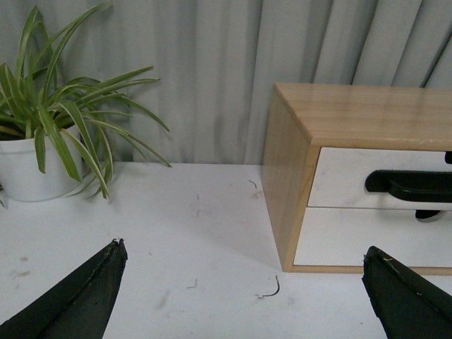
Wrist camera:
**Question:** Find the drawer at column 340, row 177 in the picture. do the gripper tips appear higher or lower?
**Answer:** In the picture, the gripper tips appear lower than the drawer at column 340, row 177.

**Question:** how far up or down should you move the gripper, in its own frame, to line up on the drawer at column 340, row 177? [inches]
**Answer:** It's 4 inches down in the gripper's frame.

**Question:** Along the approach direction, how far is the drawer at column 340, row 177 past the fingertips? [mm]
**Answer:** Something like 220 millimeters.

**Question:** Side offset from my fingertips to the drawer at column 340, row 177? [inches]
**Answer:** It comes to 5 inches to the right.

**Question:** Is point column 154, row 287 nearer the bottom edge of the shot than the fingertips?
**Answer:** Yes.

